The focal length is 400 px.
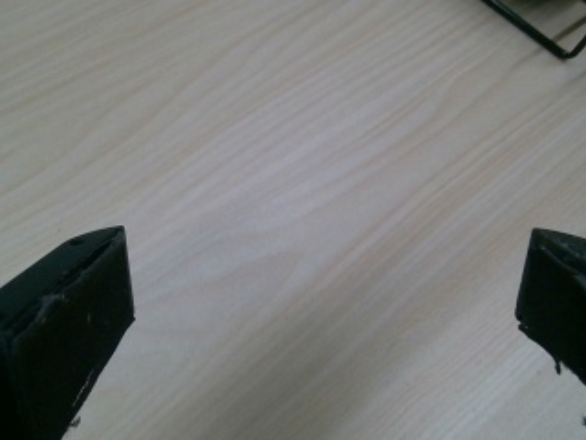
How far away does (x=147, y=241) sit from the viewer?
194 mm

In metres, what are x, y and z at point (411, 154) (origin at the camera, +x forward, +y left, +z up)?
(0.218, -0.064, 0.036)

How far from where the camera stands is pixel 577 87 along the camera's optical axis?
24.2cm

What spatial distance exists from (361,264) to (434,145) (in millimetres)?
83

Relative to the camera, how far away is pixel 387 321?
18.1cm

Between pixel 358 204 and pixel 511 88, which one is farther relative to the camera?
pixel 511 88

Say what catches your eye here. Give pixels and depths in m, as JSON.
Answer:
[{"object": "rack", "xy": [555, 22], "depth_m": 0.264}]

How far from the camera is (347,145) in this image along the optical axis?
0.720 ft

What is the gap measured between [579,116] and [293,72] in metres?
0.169

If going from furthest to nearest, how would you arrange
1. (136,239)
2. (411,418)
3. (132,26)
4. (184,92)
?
(132,26)
(184,92)
(136,239)
(411,418)

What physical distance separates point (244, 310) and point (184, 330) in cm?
2.8

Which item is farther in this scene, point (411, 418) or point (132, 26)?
point (132, 26)

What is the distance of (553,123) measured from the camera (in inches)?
9.04

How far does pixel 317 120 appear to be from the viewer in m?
0.226

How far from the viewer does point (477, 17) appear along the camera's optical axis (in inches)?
10.42

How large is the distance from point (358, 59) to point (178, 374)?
20.3 centimetres

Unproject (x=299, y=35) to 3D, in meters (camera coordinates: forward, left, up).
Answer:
(0.253, -0.004, 0.117)

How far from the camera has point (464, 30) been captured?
0.259 m
